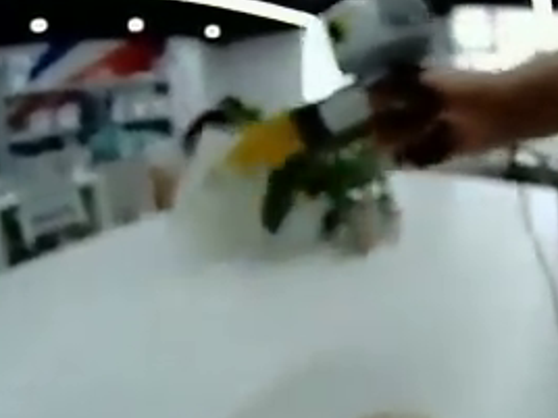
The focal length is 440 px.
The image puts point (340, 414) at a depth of 15.9 in.
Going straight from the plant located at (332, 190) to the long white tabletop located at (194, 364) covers 19.6 in.
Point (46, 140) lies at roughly 192.0 in from the camera.
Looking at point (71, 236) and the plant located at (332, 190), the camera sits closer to the plant located at (332, 190).
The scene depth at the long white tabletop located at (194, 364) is 20.4 in.
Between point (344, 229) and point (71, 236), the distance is 96.9 in.
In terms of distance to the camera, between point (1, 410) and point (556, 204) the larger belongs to point (556, 204).
